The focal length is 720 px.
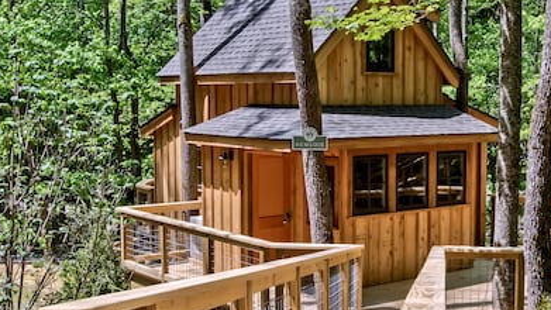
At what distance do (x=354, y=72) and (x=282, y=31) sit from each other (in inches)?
76.0

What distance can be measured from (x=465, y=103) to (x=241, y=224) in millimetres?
4943

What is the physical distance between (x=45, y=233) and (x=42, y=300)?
9.35ft

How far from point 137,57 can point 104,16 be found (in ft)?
5.61

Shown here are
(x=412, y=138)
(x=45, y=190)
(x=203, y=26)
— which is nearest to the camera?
(x=45, y=190)

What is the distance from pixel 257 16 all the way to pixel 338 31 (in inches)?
150

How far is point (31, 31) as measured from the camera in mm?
12234

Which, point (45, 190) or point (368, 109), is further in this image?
point (368, 109)

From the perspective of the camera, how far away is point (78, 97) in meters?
10.3

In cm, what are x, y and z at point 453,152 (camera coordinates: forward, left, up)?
(1171, -294, 3)

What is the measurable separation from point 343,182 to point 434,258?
15.6ft

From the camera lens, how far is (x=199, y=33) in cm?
1702

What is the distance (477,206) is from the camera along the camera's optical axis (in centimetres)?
1206

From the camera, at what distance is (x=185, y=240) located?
12.9m

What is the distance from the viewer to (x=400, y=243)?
436 inches

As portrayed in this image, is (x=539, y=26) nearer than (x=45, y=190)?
No

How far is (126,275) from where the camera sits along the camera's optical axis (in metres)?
11.5

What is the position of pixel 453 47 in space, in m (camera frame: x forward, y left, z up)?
(14.19, -3.56, 2.17)

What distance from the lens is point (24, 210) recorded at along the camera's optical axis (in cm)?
852

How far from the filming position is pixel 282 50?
12.8 meters

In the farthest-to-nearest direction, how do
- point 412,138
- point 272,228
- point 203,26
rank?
point 203,26
point 272,228
point 412,138

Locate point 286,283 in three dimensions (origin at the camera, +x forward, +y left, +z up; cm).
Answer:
(521, -8, -93)

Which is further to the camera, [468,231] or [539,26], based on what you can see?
[539,26]
